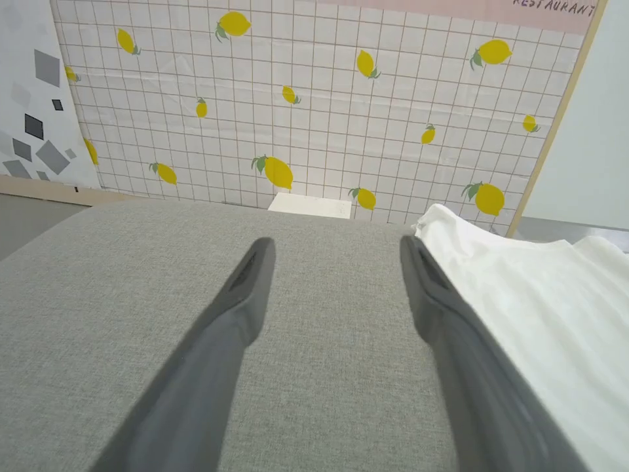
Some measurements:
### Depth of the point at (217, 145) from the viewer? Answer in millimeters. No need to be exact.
903

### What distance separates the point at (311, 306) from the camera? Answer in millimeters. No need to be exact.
274

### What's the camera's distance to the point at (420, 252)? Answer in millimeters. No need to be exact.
105

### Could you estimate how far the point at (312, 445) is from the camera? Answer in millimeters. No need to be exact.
186

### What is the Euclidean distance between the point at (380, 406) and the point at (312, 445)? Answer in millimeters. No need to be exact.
48

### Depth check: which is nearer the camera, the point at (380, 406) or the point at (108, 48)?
point at (380, 406)

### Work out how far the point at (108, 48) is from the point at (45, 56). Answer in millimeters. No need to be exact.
187

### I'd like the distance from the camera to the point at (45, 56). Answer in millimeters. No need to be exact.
816

